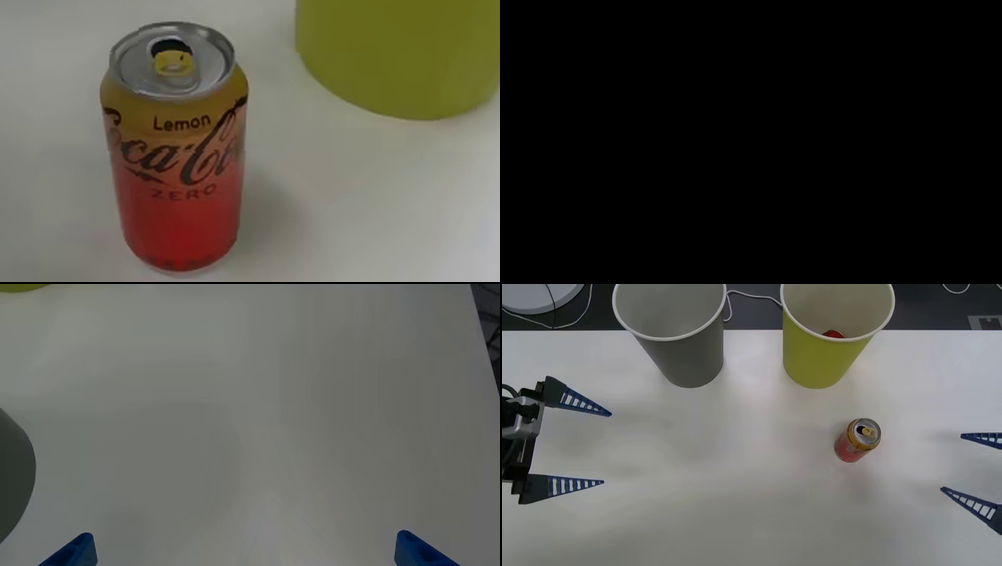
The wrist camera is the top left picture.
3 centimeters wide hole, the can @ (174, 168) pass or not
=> Nope.
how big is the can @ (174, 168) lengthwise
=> ~12.9 centimeters.
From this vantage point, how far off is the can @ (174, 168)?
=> ~26.4 centimeters.
